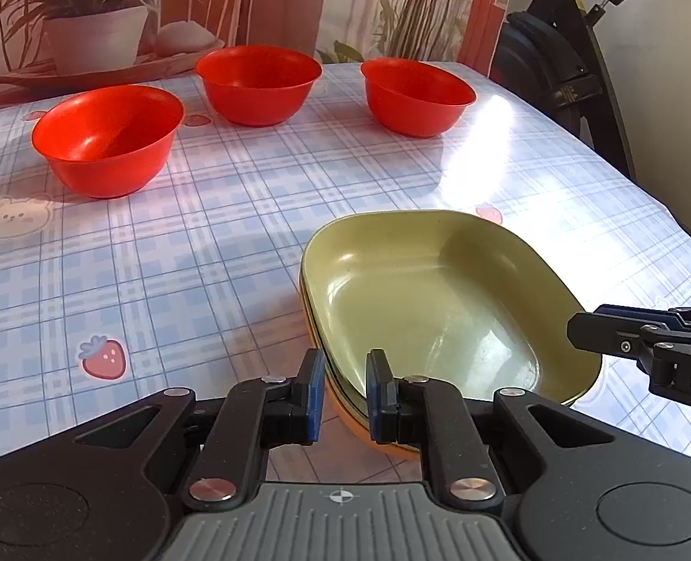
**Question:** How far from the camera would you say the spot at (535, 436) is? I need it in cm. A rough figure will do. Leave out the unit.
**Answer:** 7

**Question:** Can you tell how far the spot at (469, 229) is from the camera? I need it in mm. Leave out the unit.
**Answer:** 266

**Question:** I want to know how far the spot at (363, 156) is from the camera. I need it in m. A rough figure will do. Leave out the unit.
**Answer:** 0.39

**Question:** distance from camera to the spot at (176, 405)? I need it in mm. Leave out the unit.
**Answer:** 86

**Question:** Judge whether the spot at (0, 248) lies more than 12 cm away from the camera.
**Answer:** Yes

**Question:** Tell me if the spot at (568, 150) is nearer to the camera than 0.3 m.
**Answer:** No

